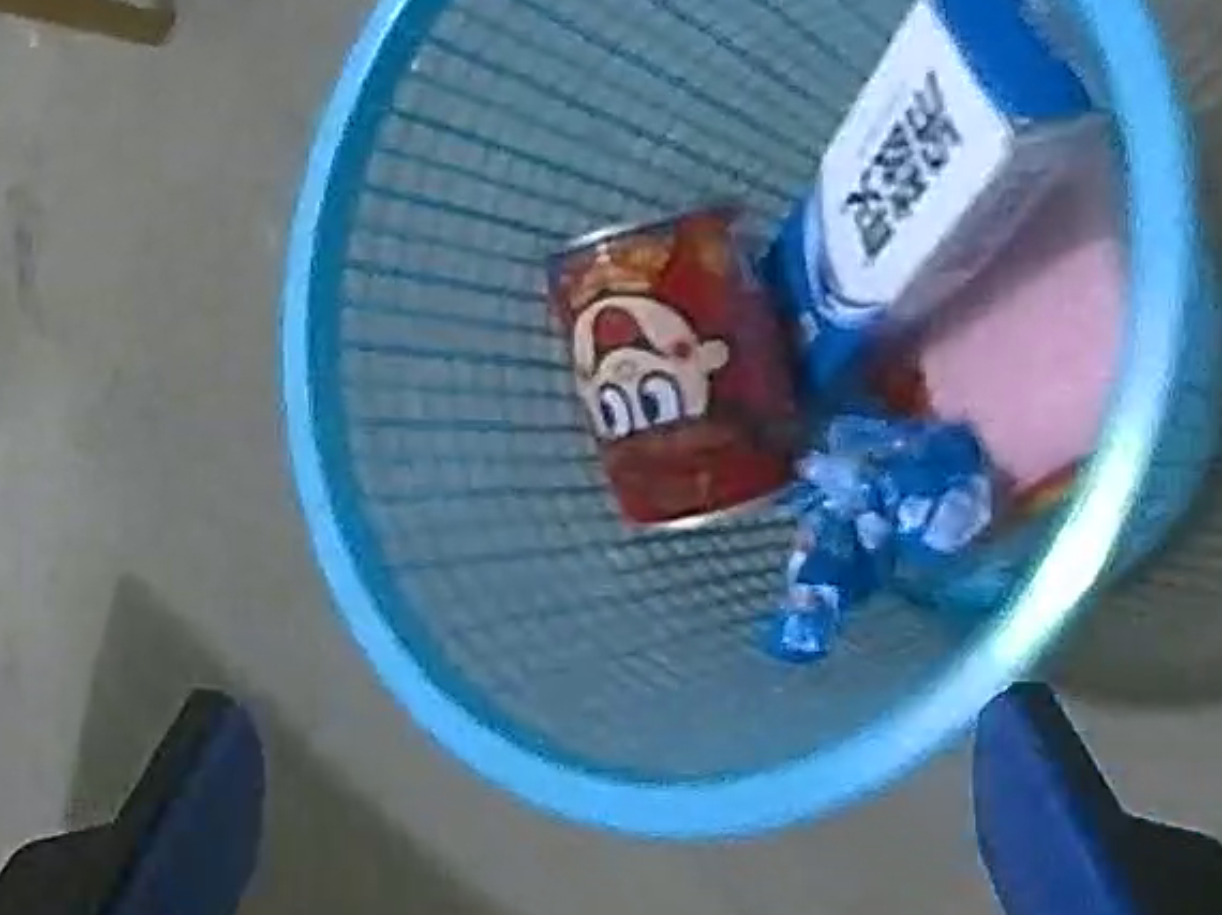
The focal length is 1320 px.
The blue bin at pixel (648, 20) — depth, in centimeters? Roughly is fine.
40 cm
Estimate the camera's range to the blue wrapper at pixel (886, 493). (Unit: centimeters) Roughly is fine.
39 cm
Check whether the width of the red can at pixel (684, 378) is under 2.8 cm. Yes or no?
No
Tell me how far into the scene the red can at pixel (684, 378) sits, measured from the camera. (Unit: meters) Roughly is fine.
0.39 m
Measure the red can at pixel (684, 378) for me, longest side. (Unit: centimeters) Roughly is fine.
9 cm
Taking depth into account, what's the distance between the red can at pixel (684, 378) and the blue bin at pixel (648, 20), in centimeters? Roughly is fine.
11 cm
